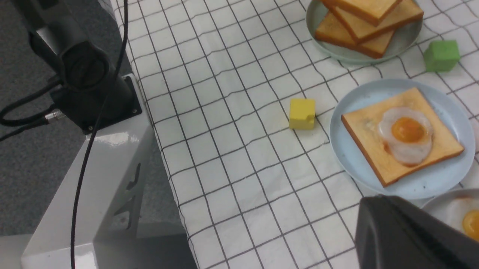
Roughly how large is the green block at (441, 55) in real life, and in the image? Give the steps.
Actual size ≈ 4.6 cm
Edge pixels: (441, 40), (441, 71)
Size in the image = 71 - 40 = 31 px
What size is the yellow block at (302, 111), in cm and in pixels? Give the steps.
Actual size ≈ 4.4 cm
Edge pixels: (302, 99), (302, 129)
Size in the image = 129 - 99 = 30 px
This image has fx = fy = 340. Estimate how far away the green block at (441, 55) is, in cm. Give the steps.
Depth = focal length · actual size / size in the image = 340 · 4.6 / 31 = 50.5 cm
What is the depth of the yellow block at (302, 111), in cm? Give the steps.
Depth = focal length · actual size / size in the image = 340 · 4.4 / 30 = 49.9 cm
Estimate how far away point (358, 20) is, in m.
0.55
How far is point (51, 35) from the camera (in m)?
0.40
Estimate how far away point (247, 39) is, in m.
0.62
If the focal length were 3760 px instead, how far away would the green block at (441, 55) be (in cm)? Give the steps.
Depth = focal length · actual size / size in the image = 3760 · 4.6 / 31 = 557.9 cm
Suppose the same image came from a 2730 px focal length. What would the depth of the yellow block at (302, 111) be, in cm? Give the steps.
Depth = focal length · actual size / size in the image = 2730 · 4.4 / 30 = 400.4 cm
